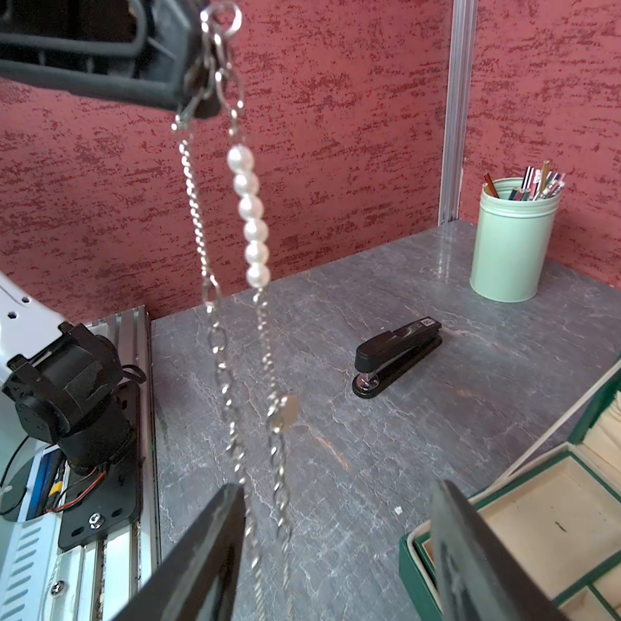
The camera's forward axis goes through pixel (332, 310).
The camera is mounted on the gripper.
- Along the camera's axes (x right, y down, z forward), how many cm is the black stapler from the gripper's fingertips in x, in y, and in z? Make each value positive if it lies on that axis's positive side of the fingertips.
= (7.3, 0.6, 33.7)
